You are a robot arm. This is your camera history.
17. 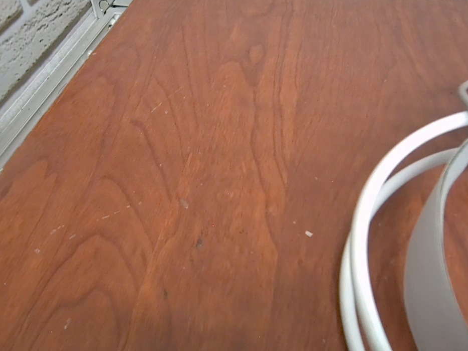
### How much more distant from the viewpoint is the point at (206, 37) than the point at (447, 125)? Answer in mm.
~148 millimetres

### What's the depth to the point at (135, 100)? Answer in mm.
~273 millimetres

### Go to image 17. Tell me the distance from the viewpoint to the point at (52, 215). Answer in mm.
~202 millimetres

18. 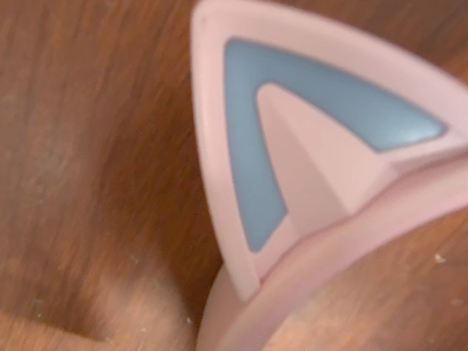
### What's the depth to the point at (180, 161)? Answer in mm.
~84 millimetres

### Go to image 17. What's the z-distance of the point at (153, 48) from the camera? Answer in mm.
~322 millimetres

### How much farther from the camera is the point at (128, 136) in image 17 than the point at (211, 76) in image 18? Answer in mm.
171 millimetres

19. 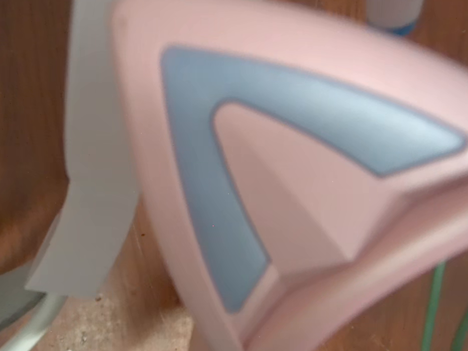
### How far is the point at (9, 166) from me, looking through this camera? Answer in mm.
~126 millimetres

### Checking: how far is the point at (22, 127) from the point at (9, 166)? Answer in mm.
~15 millimetres

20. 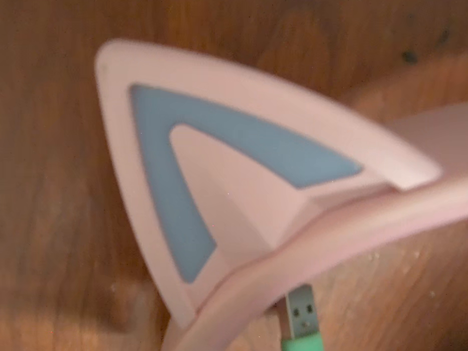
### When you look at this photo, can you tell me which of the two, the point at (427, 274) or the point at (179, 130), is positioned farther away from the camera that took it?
the point at (427, 274)

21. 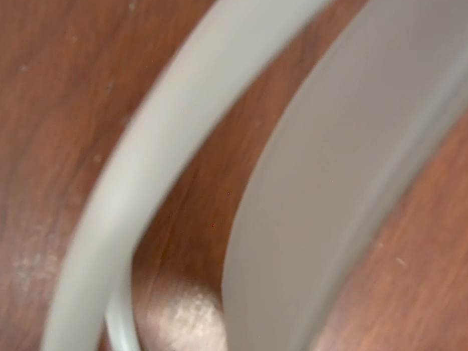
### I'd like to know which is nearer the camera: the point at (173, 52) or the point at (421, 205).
the point at (173, 52)

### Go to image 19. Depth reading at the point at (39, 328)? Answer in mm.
~108 millimetres

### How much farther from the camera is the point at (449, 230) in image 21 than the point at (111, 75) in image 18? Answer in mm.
27 millimetres

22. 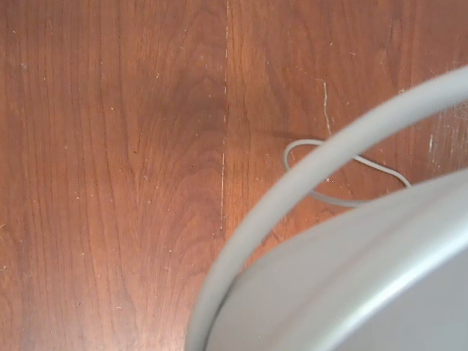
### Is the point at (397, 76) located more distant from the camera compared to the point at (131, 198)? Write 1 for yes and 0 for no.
1

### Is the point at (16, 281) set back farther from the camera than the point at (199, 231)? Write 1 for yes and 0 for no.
0

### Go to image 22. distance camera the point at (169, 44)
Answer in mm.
~226 millimetres

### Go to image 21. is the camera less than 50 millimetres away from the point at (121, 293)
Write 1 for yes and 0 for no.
0

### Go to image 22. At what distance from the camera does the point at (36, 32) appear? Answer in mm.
~185 millimetres

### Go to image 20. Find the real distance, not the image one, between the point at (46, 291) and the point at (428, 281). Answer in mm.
~118 millimetres

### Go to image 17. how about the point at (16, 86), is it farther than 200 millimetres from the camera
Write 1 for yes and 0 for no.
1

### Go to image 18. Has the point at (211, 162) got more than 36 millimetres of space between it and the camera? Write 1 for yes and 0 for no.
1

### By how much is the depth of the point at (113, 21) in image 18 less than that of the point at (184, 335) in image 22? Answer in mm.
176 millimetres

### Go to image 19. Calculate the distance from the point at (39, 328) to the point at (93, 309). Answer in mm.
~42 millimetres

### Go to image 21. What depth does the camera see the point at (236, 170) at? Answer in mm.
~82 millimetres

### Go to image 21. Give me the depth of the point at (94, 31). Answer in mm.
~66 millimetres

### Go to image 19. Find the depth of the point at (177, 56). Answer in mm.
~49 millimetres

